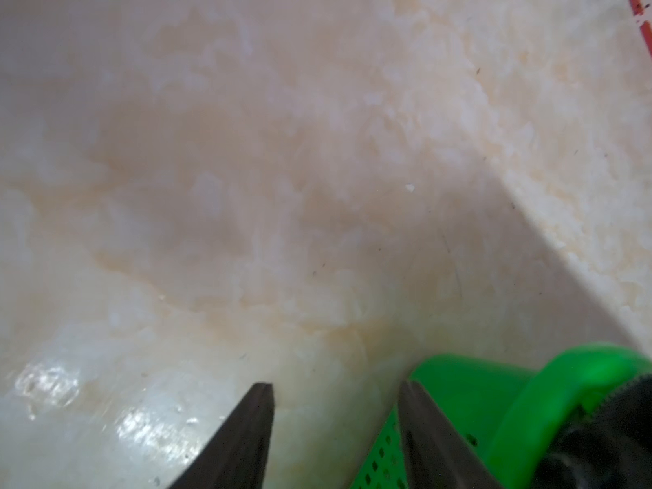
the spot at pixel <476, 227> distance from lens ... 201 mm.
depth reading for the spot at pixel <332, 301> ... 162 mm.
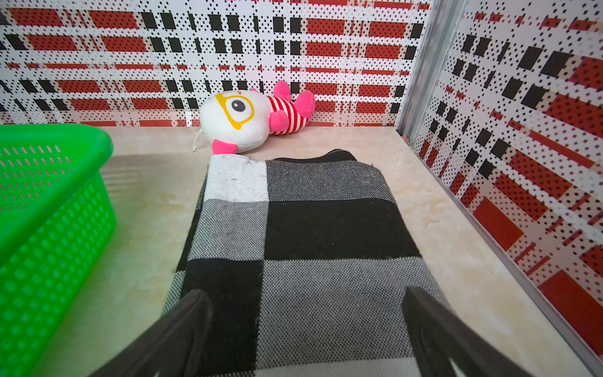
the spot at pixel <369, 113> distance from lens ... 483 mm.
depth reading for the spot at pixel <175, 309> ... 78 mm.
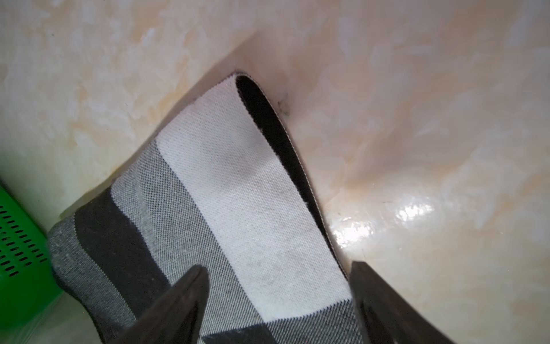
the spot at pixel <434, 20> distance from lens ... 104 mm.
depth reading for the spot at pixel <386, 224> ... 135 mm.
